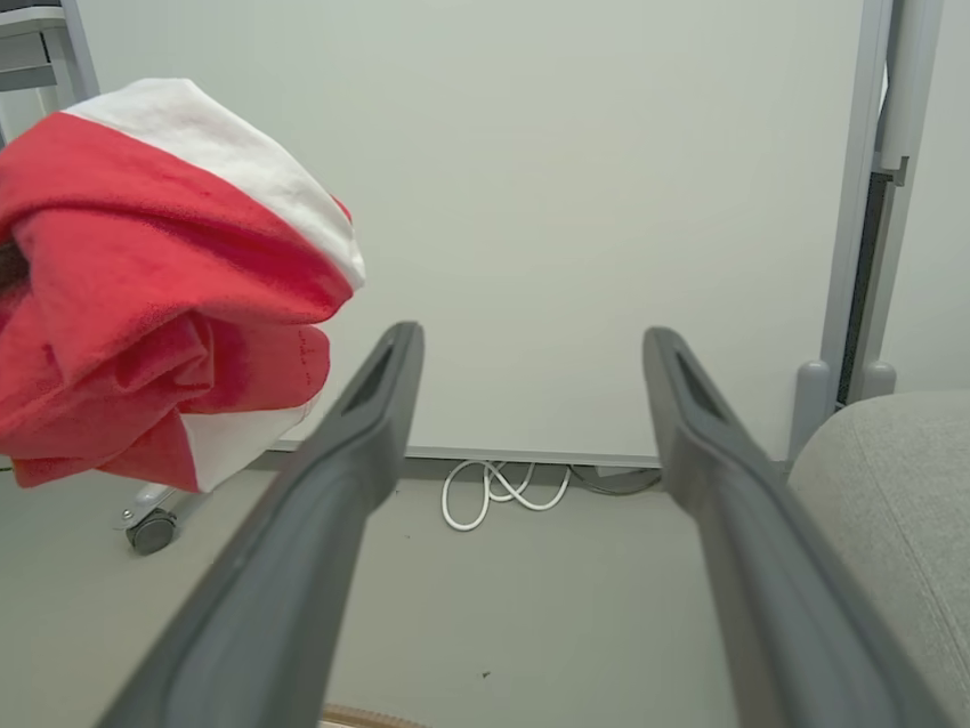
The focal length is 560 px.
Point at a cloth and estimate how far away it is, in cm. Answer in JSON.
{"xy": [144, 361], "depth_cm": 14.9}
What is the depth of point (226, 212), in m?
0.160
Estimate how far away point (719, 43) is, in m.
0.610
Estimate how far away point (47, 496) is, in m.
0.956
